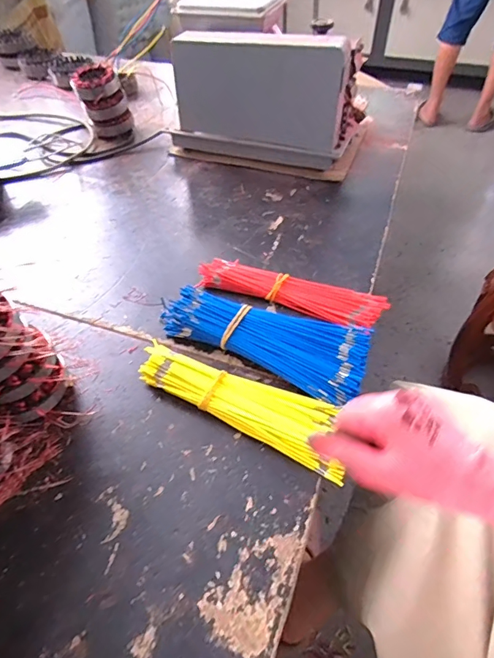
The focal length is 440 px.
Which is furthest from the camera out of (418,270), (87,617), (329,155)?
(418,270)

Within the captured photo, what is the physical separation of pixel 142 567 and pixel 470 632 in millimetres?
307

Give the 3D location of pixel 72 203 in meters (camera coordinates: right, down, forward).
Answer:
(-0.301, -0.218, 0.754)

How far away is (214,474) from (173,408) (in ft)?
0.296

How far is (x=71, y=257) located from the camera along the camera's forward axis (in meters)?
0.640

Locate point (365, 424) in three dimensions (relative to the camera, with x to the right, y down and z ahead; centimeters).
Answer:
(8.9, 7.2, 32.8)

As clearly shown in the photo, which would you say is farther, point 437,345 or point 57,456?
point 437,345

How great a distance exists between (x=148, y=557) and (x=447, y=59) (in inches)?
95.59

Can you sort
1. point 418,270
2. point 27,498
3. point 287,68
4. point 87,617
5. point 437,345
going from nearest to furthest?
point 87,617 < point 27,498 < point 287,68 < point 437,345 < point 418,270

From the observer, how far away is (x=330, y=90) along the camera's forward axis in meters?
0.673

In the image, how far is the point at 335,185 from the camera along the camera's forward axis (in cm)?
76.8

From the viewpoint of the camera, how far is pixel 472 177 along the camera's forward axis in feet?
6.098

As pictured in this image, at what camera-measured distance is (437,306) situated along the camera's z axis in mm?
1372

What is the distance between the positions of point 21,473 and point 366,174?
0.713 meters

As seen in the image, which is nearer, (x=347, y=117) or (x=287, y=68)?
(x=287, y=68)

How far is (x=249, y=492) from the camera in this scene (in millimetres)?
408

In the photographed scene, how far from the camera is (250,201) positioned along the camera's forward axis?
744 mm

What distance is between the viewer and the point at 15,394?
44.7cm

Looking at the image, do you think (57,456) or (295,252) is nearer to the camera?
(57,456)

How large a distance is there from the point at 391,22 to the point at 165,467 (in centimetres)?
274.1

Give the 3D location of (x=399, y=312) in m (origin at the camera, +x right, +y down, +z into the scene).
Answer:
(0.455, -0.048, 1.303)

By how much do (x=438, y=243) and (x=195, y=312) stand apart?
128.6 cm

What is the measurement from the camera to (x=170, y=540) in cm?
38.4
